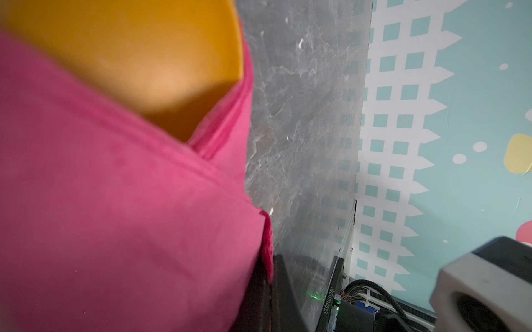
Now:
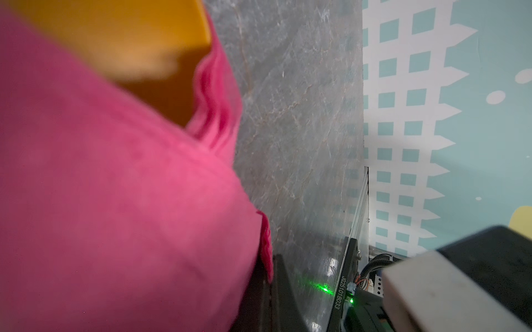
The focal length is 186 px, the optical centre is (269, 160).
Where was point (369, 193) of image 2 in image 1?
[355, 225]
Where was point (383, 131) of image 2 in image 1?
[372, 171]
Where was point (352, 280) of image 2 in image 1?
[338, 293]
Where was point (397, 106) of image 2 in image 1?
[385, 152]
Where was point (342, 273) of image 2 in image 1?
[331, 285]
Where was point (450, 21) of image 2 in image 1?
[428, 96]
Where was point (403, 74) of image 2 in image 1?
[392, 128]
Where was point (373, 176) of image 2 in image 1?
[360, 209]
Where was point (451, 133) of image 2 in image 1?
[426, 182]
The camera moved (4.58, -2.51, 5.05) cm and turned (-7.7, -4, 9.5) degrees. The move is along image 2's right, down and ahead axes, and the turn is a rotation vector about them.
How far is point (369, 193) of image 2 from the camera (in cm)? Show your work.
Same point in image 1: (355, 225)
Lens distortion: small
With the camera's turn undone = (355, 225) rotated by (7.7, 4, -9.5) degrees = (376, 184)
Disparity in y = 184 − 193 = -9 px, too small to triangulate
Depth ≈ 51.0 cm
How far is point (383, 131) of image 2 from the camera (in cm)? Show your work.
Same point in image 1: (372, 171)
Lens distortion: small
With the camera's turn undone = (372, 171) rotated by (7.7, 4, -9.5) degrees = (389, 127)
Disparity in x = 389 − 383 = 6 px, too small to triangulate
Depth ≈ 42.4 cm
